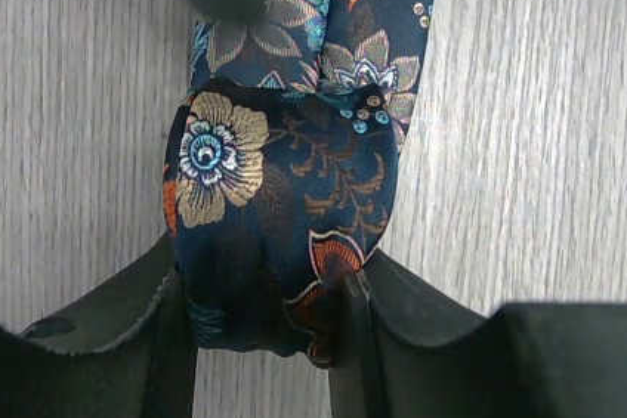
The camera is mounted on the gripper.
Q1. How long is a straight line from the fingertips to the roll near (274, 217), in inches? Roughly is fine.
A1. 2 in

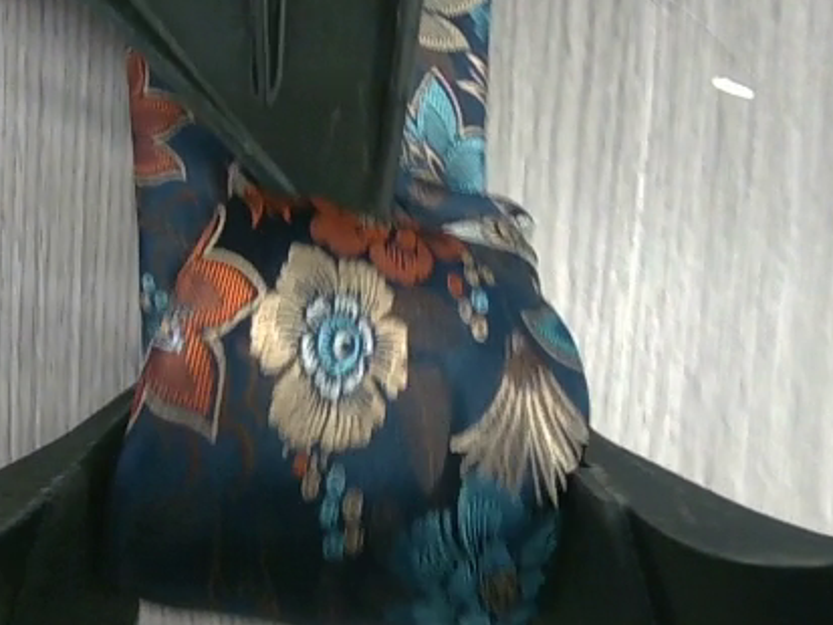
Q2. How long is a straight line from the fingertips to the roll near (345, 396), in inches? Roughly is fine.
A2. 2 in

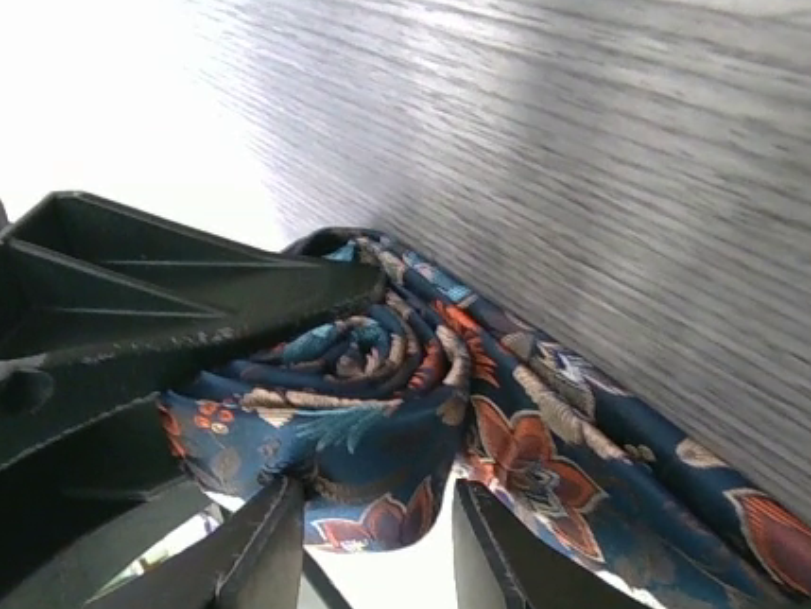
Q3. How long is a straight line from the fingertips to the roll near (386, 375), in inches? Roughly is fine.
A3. 1 in

